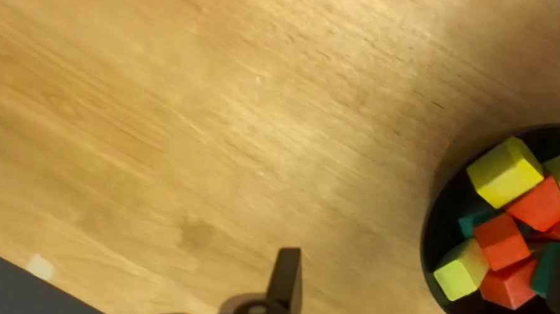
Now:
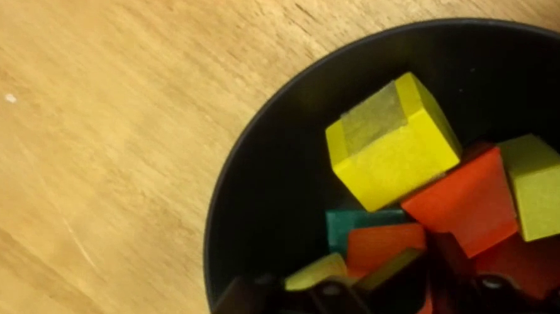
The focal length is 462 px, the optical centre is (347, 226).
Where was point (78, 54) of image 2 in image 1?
[303, 144]
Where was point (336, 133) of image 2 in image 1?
[474, 170]
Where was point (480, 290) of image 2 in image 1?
on the gripper
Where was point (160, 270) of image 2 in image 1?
[356, 259]
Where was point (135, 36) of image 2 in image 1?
[338, 130]
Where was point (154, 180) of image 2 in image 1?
[351, 208]
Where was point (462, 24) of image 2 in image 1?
[548, 128]
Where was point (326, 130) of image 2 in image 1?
[467, 172]
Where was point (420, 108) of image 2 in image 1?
[525, 161]
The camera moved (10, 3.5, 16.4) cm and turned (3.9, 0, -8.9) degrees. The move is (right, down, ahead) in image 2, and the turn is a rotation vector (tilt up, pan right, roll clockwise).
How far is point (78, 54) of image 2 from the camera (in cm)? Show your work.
Match in image 1: (303, 144)
Lens distortion: small
Without the rotation = (303, 144) rotated by (-3.9, 0, 8.9) degrees = (314, 170)
Parallax in x = 314 - 78 = 236 px
Pixels from centre = 314 - 347 = -33 px
Depth = (focal length × move right - pixels from centre × move ahead) / parallax = (462 × 10 - (-33) × 16.4) / 236 = (4620 - (-541.2)) / 236 = 5161.2 / 236 = 21.9 cm
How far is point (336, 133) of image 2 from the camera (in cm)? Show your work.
Match in image 1: (474, 170)
Lens distortion: small
Without the rotation = (474, 170) rotated by (-3.9, 0, 8.9) degrees = (478, 222)
Parallax in x = 478 - 336 = 142 px
Pixels from centre = 478 - 347 = 131 px
Depth = (focal length × move right - pixels from centre × move ahead) / parallax = (462 × 10 - 131 × 16.4) / 142 = (4620 - 2148.4) / 142 = 2471.6 / 142 = 17.4 cm
